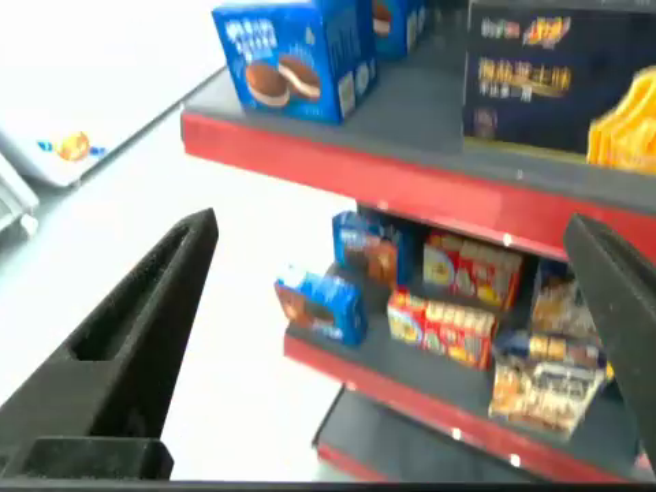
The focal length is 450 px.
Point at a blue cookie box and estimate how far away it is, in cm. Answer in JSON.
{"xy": [315, 29], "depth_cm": 31.8}
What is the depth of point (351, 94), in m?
0.37
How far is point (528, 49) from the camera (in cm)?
27.2
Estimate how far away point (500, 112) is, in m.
0.31
